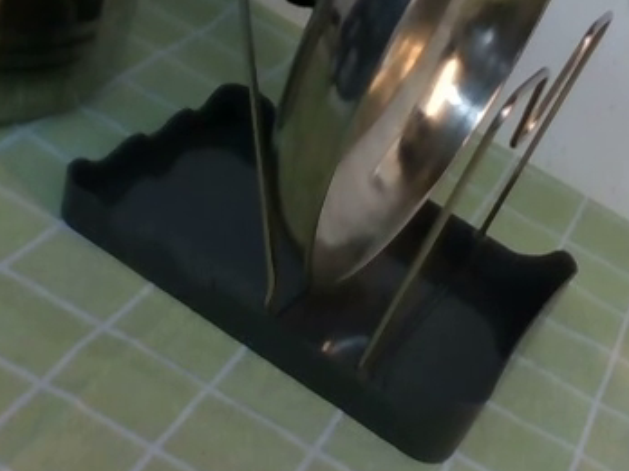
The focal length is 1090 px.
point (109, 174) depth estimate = 50.0 centimetres.
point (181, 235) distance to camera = 49.7 centimetres.
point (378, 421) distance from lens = 44.0 centimetres.
